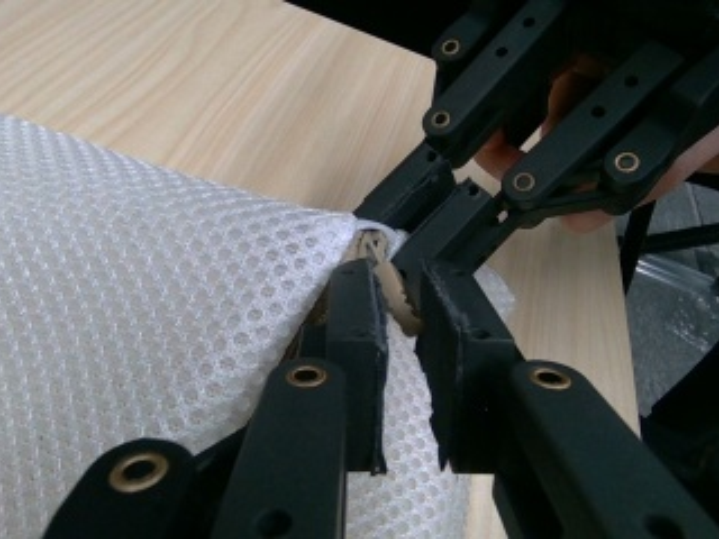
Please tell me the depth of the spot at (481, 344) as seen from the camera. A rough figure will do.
Around 7 cm.
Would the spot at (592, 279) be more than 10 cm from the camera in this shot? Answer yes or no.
Yes.
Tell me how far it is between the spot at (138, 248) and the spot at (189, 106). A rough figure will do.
Around 14 cm.
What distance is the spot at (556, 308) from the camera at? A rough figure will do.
Around 22 cm.
